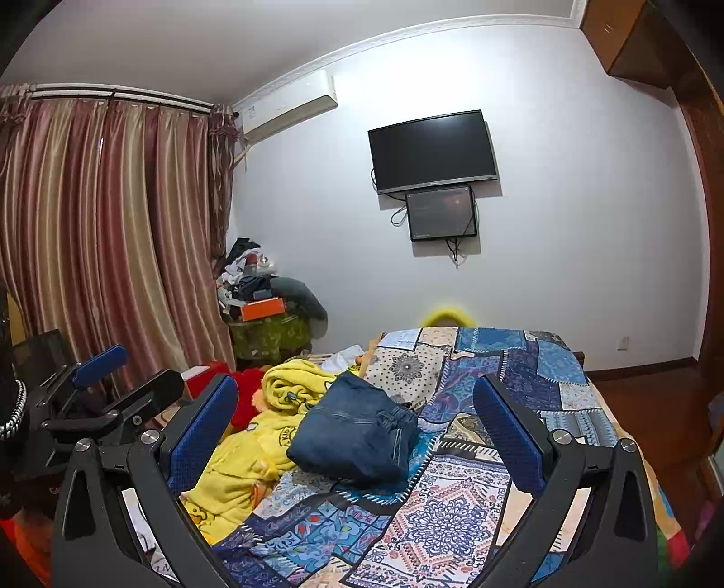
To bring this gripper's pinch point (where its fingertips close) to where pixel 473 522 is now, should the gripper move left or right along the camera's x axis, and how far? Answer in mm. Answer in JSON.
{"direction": "right", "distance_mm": 176}

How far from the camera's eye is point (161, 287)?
148.2cm

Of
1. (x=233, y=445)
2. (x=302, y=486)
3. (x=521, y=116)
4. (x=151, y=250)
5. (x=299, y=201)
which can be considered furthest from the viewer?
(x=299, y=201)

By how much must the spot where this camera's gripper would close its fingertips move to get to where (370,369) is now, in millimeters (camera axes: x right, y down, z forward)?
(54, 170, 679)

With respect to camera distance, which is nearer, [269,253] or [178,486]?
[178,486]

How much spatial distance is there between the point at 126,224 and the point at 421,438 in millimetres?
1855

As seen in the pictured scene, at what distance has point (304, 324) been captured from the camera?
6.420 feet

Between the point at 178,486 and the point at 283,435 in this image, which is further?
the point at 283,435

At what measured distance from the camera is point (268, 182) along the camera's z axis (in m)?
1.974

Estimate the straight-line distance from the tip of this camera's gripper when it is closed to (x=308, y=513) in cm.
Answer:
42.9

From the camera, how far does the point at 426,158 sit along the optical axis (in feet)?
4.577

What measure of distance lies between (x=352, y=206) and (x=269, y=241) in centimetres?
74.7

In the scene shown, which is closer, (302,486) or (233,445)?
(302,486)

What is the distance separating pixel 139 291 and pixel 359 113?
1797 millimetres

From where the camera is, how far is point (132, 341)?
1257 mm

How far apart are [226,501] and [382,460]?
34.4 centimetres

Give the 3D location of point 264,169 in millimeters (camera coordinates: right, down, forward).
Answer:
(-694, -1027, 1969)

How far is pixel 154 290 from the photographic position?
56.27 inches

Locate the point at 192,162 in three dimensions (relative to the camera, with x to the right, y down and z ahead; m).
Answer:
(-1.232, -1.060, 1.718)

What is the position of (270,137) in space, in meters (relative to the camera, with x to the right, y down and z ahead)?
(-0.651, -1.288, 1.891)

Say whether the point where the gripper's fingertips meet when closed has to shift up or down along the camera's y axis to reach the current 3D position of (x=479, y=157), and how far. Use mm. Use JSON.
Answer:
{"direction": "up", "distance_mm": 811}

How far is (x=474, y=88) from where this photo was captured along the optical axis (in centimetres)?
119.8

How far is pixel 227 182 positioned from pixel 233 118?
63.3 cm

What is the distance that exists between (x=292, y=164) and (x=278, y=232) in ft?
1.726

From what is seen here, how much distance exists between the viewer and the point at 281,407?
2.249 ft

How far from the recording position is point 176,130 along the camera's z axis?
1534mm

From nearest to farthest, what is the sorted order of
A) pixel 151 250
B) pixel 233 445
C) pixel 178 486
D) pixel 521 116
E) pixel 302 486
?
pixel 178 486, pixel 302 486, pixel 233 445, pixel 521 116, pixel 151 250
